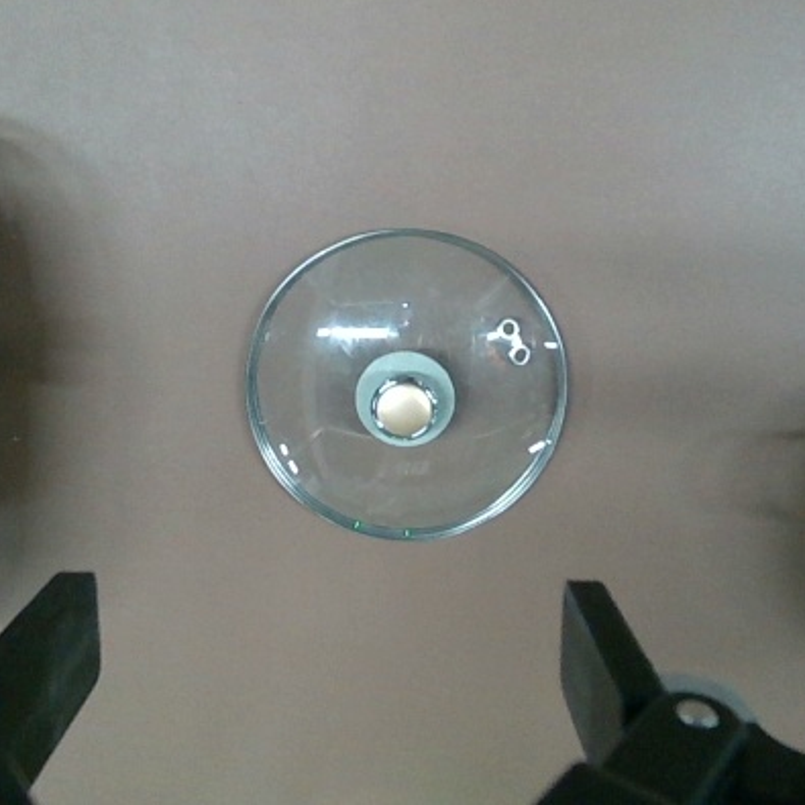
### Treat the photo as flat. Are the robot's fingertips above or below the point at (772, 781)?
The robot's fingertips appear above the point at (772, 781) in the photo.

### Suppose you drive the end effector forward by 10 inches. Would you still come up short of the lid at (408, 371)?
Yes

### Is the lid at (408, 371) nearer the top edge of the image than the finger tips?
Yes.

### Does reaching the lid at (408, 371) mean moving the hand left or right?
Right, as far as I can tell.

